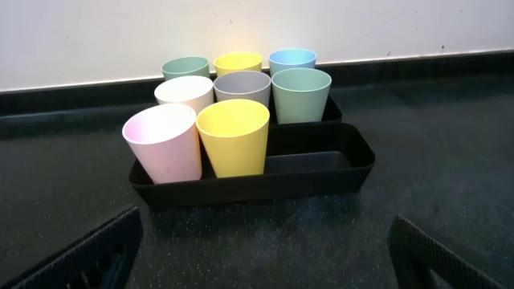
Prompt: Asked which side of the pink cup at pixel column 159, row 132 the light blue cup at pixel column 295, row 57 is on, which answer would be the truth, right or left?
A) left
B) right
Response: B

Prompt: Trimming the image upward from its lower edge, which of the light blue cup at pixel column 295, row 57 or the pink cup at pixel column 159, row 132 is the last to be trimmed off?
A) the light blue cup
B) the pink cup
Response: A

Prompt: For a loop over y counting down from height-1 in top-left-origin pixel coordinates, which is reached first, the light blue cup at pixel column 295, row 57 or the yellow cup at pixel column 233, row 120?
A) the yellow cup
B) the light blue cup
Response: A

